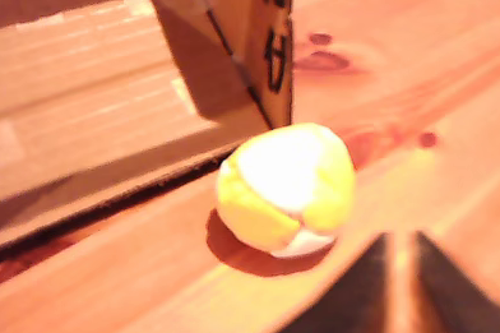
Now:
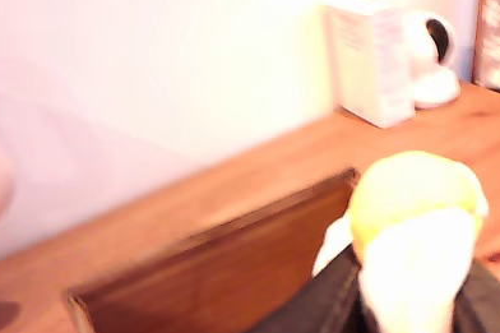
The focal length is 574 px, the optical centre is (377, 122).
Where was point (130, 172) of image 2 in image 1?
out of view
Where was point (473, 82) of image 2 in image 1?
out of view
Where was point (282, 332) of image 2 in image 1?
on the gripper
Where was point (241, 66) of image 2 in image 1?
out of view
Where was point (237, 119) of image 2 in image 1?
out of view
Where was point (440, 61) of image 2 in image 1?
out of view
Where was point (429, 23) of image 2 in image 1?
out of view
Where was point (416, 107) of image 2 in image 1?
out of view
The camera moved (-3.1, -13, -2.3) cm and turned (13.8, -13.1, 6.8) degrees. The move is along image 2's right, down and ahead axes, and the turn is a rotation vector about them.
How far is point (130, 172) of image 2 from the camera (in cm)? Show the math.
Match in image 1: out of view, so can't triangulate
Estimated depth ≈ 61.8 cm
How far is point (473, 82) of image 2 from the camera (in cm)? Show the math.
Match in image 1: out of view, so can't triangulate
Estimated depth ≈ 81.1 cm
